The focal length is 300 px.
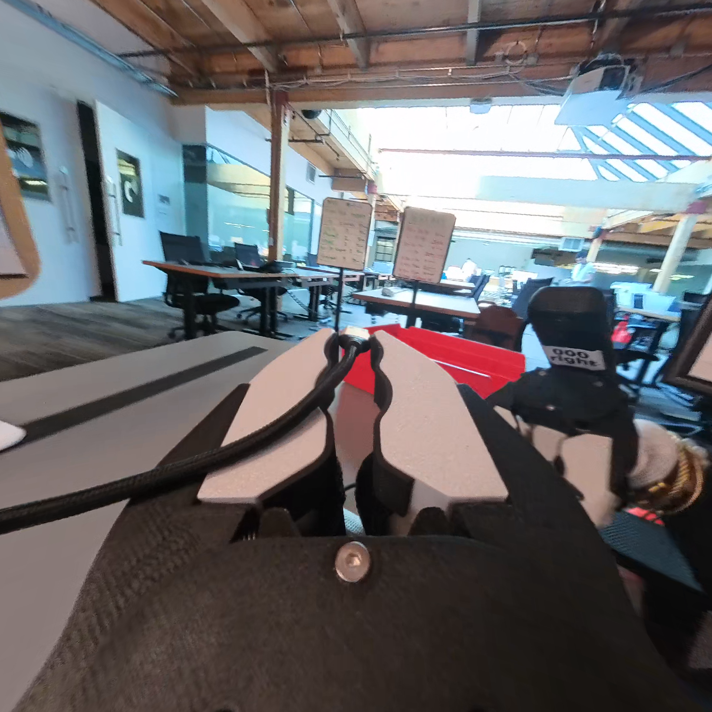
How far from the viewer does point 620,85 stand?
250.1 centimetres

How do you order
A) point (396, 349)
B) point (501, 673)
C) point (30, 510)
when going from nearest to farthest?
point (501, 673)
point (30, 510)
point (396, 349)

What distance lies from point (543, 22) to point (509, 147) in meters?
2.857

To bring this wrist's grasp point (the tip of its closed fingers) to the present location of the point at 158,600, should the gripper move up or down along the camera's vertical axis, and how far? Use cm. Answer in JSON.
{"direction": "down", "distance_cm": 4.7}

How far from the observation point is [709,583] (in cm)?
24.9

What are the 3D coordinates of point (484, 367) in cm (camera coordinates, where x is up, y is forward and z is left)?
(-2.3, 59.4, -25.6)

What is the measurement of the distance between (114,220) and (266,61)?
2.830 meters

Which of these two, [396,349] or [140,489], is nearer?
[140,489]

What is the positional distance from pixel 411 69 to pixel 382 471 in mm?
4843

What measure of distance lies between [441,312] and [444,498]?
5.648 feet

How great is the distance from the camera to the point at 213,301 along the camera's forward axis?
9.115ft

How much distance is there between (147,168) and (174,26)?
5.670 feet

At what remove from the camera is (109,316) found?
135.97 inches

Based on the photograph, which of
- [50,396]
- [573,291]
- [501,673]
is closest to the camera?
[501,673]

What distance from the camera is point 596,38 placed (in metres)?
2.945

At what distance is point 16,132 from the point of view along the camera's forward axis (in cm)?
314.5

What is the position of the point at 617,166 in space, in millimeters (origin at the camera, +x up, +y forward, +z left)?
(3091, 4877, -4278)

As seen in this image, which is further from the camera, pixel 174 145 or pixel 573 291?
pixel 174 145

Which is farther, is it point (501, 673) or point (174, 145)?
point (174, 145)

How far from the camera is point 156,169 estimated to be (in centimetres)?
459.3

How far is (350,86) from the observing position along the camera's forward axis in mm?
3791

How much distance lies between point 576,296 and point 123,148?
572.3 centimetres

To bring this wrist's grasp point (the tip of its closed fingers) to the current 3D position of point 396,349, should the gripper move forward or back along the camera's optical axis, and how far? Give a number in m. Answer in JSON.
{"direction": "back", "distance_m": 0.033}

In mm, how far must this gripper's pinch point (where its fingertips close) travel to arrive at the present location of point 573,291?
162

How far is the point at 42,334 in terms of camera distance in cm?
268.3

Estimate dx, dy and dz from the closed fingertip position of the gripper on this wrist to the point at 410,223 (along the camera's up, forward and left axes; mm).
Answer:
(615, 1259, -258)

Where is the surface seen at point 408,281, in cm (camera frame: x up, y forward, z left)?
(75.9, 304.9, -53.6)
